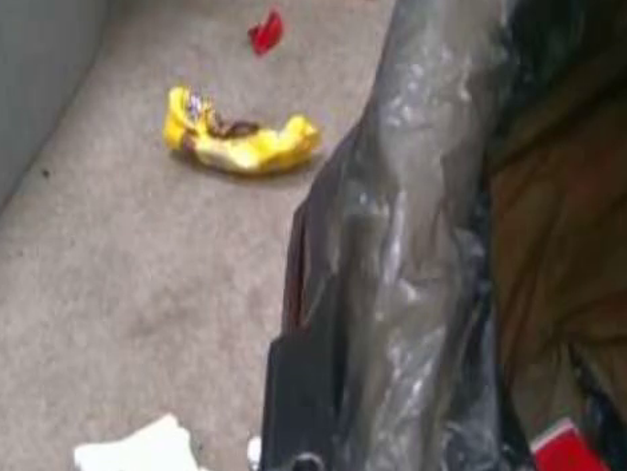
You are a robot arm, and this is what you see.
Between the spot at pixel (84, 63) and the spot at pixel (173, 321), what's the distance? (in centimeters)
39.5 cm.
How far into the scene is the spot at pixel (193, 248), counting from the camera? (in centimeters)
66.4 cm.
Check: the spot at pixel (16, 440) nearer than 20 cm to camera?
Nope.
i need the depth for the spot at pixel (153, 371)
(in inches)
22.1 in.
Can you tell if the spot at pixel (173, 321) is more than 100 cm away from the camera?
Nope.
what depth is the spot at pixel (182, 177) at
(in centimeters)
74.4 cm.
